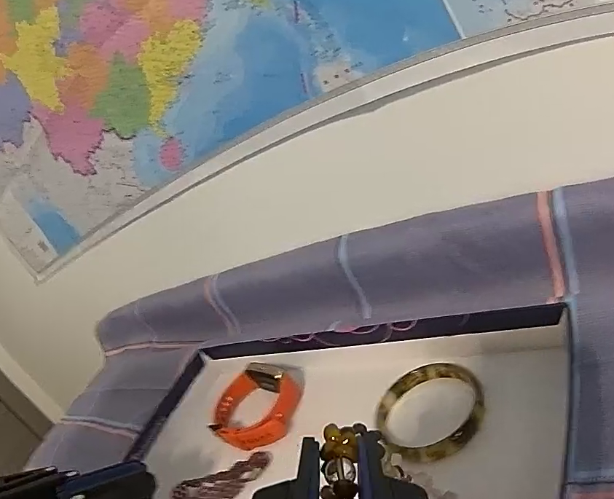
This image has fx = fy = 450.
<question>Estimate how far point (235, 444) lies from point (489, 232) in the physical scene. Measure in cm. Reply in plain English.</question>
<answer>Going straight from point (489, 232) to point (235, 444) covers 22.6cm.</answer>
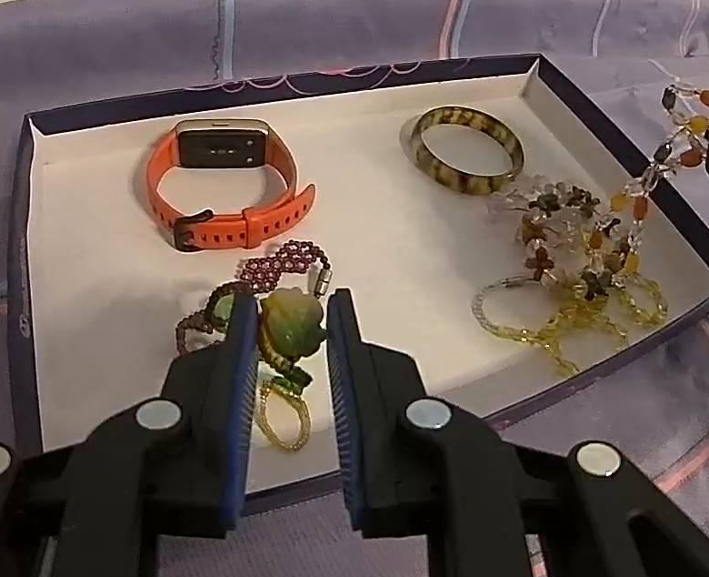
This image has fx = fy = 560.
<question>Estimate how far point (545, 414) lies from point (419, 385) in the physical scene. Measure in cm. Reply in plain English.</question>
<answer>Going straight from point (419, 385) to point (545, 414) covers 13.1cm.</answer>
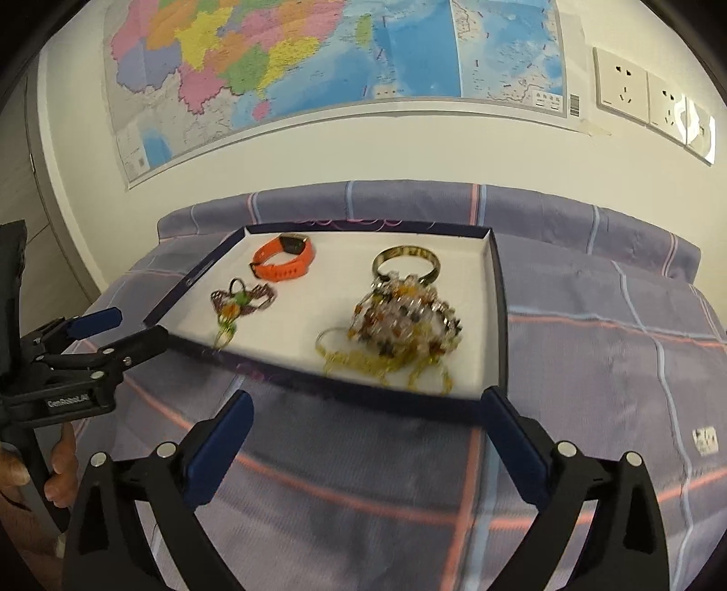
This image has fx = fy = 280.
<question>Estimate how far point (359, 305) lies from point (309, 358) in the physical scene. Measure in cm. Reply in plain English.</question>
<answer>Going straight from point (309, 358) to point (359, 305) covers 5.3cm.</answer>
